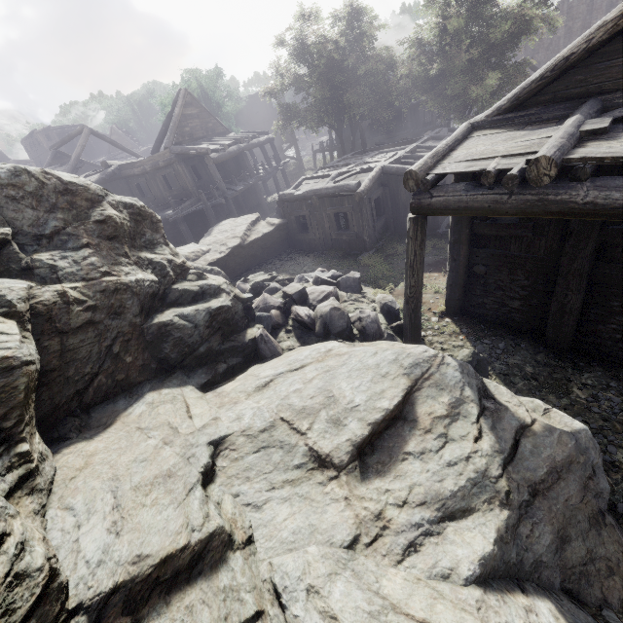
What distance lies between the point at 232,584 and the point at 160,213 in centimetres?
2018

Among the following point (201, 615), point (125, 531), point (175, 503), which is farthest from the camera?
point (175, 503)

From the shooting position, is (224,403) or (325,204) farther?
(325,204)

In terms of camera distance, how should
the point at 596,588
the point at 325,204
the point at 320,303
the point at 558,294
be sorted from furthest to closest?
1. the point at 325,204
2. the point at 320,303
3. the point at 558,294
4. the point at 596,588

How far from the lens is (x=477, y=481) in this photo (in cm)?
428

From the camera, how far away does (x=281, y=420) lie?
5.15m

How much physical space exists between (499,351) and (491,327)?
93 cm

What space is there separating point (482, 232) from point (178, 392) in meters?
7.84

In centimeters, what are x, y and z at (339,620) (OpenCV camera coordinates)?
(27, 296, 298)

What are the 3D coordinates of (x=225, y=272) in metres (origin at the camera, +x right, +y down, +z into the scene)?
(-3.95, -1.81, 14.27)

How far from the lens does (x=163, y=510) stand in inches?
143

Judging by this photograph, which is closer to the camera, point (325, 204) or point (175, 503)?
point (175, 503)

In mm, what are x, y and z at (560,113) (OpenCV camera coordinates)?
(4603, -3667, 5766)

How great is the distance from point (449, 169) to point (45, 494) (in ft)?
25.0

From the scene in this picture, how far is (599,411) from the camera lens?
5.97m

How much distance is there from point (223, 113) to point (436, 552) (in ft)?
137

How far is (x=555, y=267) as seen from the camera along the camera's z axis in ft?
22.5

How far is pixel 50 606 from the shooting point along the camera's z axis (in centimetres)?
241

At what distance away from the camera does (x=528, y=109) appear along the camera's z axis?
6188mm

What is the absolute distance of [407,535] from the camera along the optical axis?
3.87 m

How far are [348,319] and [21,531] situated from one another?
685 centimetres

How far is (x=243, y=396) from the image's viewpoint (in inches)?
235

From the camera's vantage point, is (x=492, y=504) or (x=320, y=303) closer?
(x=492, y=504)
